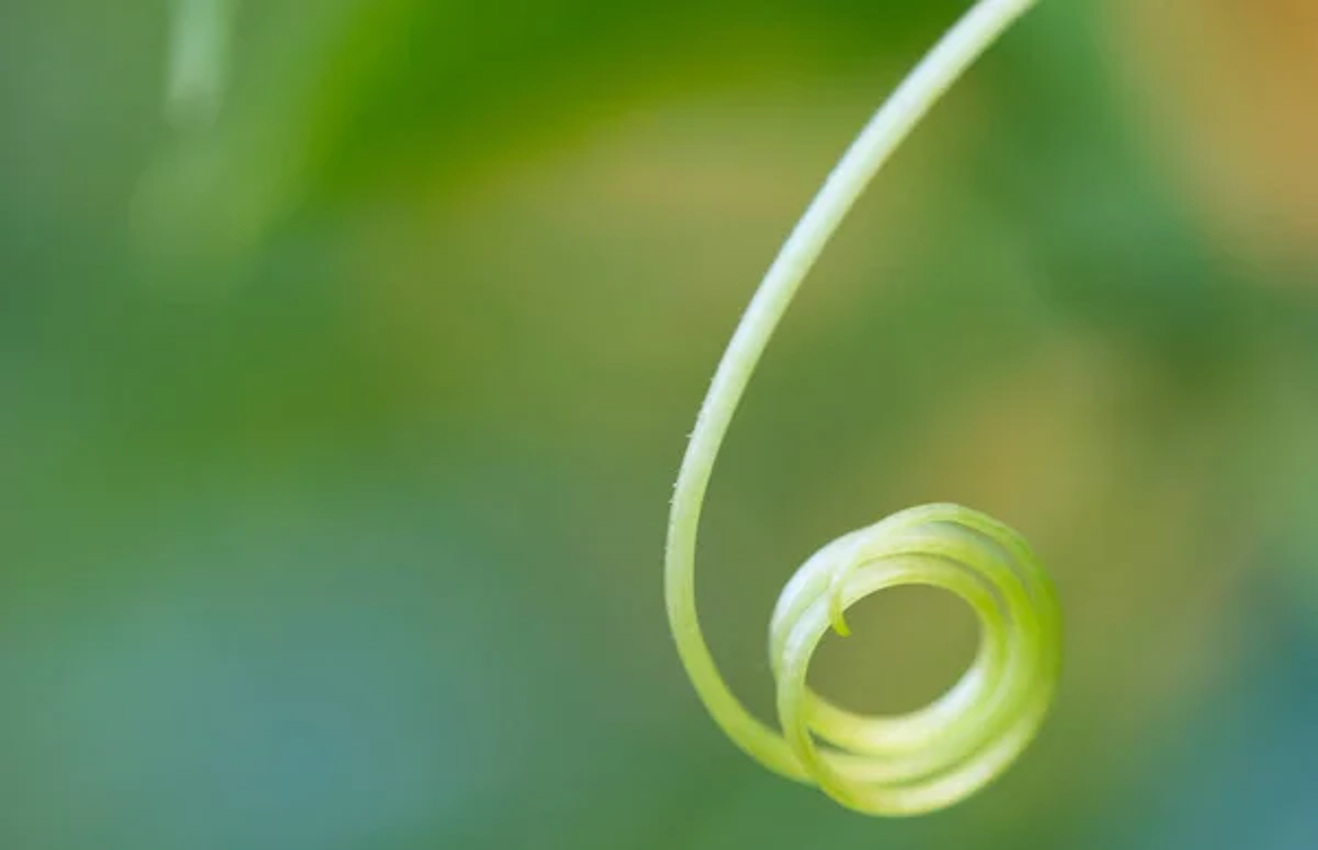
**width of the spiral coil at [961, 712]?**
0.4 in

**Report the depth value at the spiral coil at [961, 712].
1. 1.7 in 2. 3.0 in 3. 5.4 in 4. 9.8 in**
2

